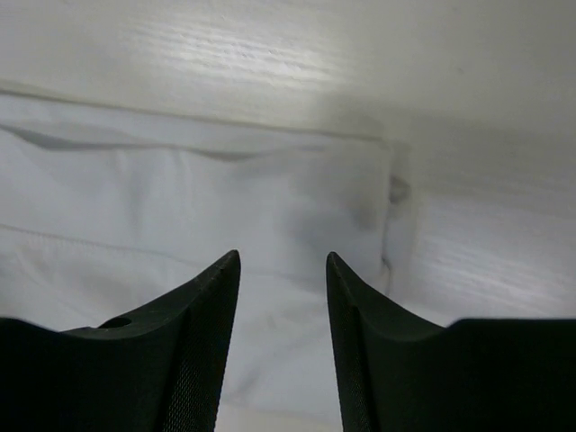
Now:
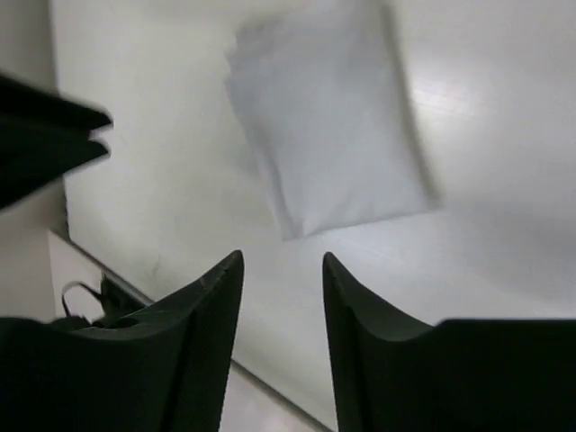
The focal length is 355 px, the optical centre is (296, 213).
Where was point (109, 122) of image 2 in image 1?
out of view
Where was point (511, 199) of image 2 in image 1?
hidden
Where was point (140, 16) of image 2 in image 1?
out of view
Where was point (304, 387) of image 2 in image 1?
out of view
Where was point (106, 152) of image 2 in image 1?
moved
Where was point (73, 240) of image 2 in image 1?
out of view
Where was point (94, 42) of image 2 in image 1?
out of view
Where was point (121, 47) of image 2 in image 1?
out of view
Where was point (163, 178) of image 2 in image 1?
out of view
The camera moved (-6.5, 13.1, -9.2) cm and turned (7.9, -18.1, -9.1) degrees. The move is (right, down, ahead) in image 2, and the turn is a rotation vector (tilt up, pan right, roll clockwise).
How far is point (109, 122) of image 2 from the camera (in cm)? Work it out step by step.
Match in image 1: out of view, so can't triangulate
Depth ~ 25.1 cm
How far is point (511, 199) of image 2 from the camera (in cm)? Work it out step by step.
Match in image 1: hidden, so can't triangulate
Depth ~ 26.4 cm
